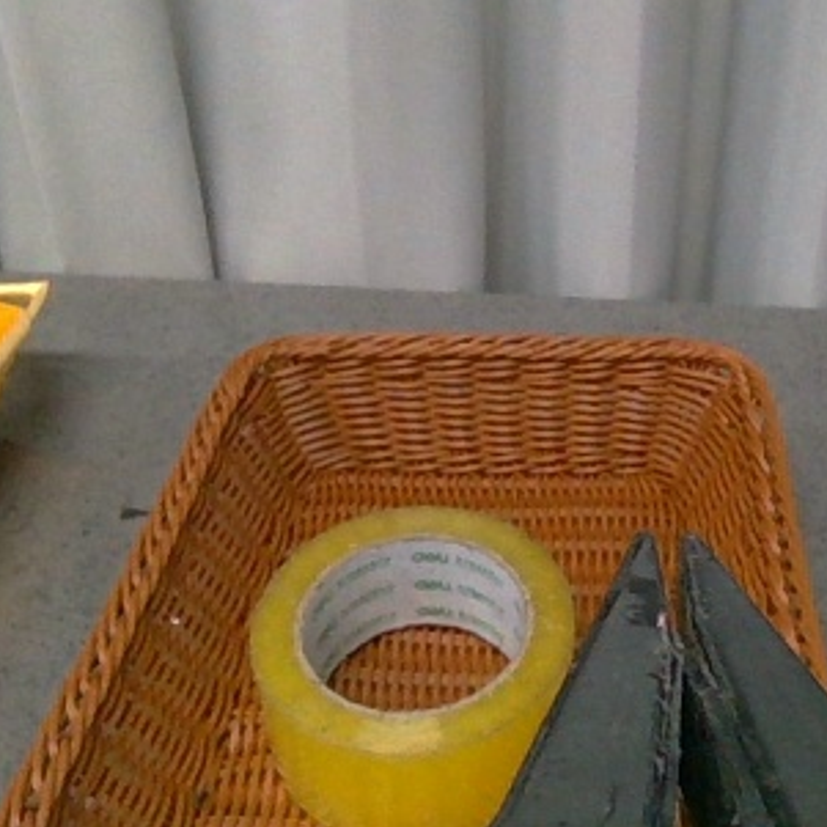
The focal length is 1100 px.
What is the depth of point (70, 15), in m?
0.589
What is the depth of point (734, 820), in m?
0.072
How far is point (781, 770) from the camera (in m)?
0.069
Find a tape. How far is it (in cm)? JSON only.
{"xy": [386, 776], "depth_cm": 33.5}
